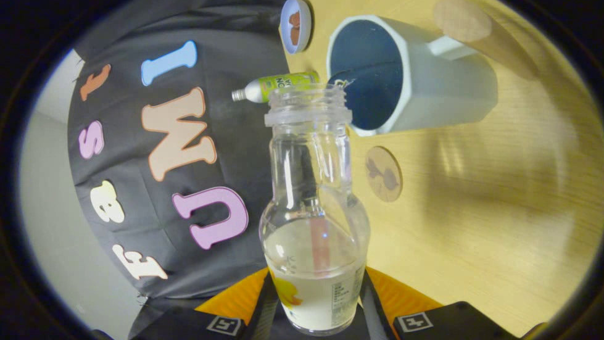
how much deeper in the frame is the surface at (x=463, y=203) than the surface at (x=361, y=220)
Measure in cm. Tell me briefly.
The surface at (x=463, y=203) is farther by 7.4 centimetres.
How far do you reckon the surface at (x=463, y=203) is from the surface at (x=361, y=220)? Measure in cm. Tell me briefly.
It's about 16.7 centimetres.
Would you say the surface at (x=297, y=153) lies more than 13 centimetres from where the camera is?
no
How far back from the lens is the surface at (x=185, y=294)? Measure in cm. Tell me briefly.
Somewhere near 79.7 centimetres.
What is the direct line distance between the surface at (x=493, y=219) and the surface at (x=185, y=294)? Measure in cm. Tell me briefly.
Roughly 133.2 centimetres.
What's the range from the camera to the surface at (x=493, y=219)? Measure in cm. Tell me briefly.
Around 13.1 centimetres.
